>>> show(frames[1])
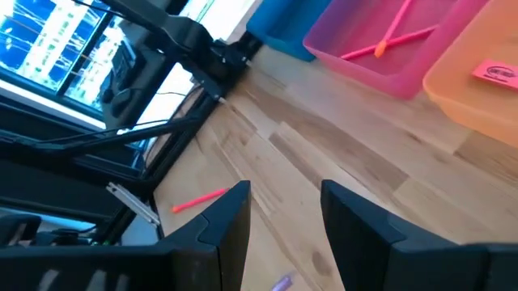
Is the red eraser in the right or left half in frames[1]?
right
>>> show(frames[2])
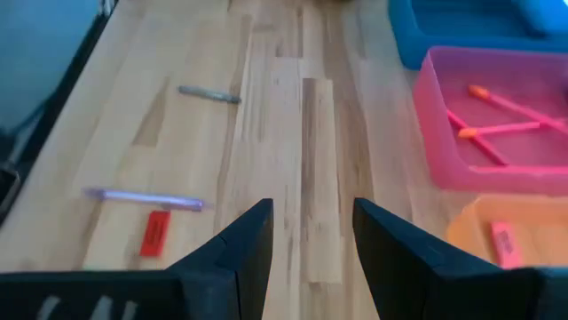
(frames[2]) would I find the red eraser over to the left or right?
left
